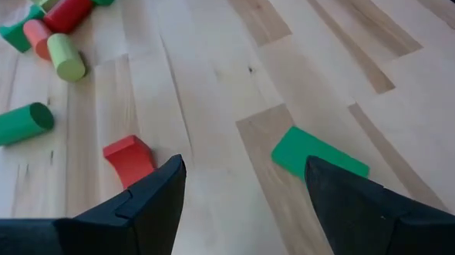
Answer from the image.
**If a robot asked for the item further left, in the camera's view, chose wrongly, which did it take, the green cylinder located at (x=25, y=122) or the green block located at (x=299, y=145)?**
The green block

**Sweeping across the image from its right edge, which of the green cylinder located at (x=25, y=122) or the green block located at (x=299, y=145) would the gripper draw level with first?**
The green block

